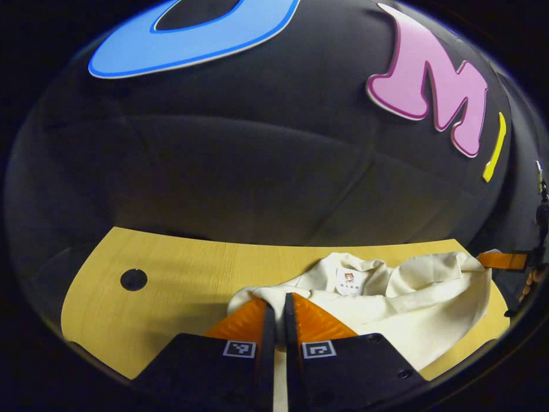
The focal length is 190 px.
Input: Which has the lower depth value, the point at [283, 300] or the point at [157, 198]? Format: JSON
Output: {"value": "point at [283, 300]"}
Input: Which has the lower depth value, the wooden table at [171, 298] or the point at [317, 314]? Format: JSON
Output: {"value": "point at [317, 314]"}
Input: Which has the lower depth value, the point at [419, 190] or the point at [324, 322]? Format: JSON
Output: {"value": "point at [324, 322]"}
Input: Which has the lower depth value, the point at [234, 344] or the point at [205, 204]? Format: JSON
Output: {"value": "point at [234, 344]"}
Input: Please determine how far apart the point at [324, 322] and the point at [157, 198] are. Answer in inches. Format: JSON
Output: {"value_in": 11.4}
